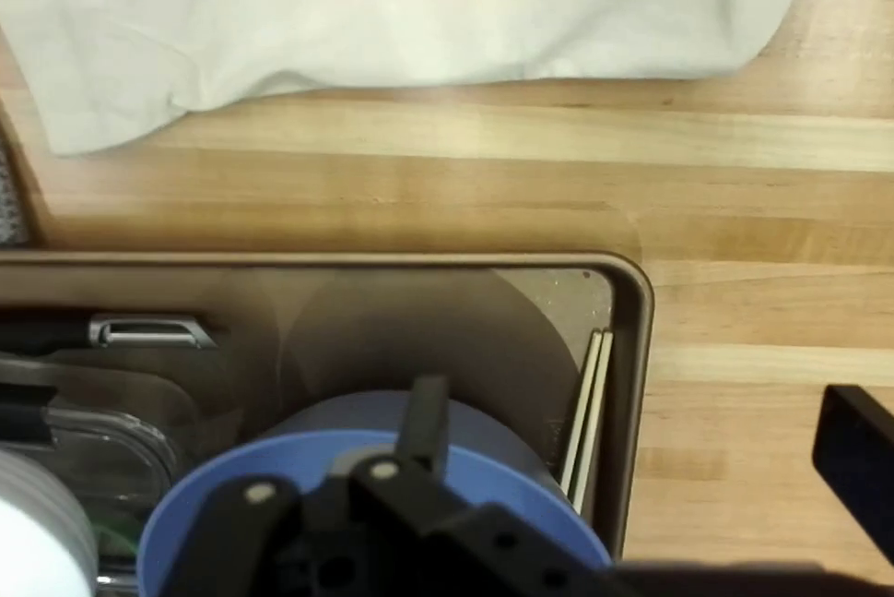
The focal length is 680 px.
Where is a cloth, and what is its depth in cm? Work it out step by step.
Pixel: (132, 63)
Edge pixels: (25, 77), (701, 77)
Size in the image = 701 - 25 = 676 px
Physical size ~ 31.2 cm
Depth = focal length * physical size / size in the image = 680 * 31.2 / 676 = 31.4 cm
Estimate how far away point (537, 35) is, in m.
0.296
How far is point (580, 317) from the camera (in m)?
0.386
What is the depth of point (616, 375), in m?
0.402
